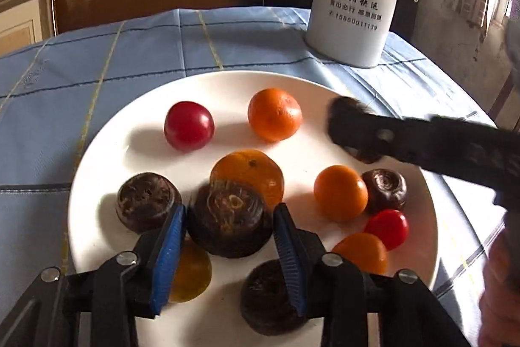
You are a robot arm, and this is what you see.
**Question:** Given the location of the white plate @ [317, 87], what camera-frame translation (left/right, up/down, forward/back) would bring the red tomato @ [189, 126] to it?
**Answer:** 11.6 cm to the right, 4.3 cm up, 5.5 cm forward

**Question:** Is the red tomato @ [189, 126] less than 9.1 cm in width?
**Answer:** yes

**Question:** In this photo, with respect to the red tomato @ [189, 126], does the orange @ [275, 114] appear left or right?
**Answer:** right

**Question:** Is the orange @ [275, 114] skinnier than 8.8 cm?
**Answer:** yes

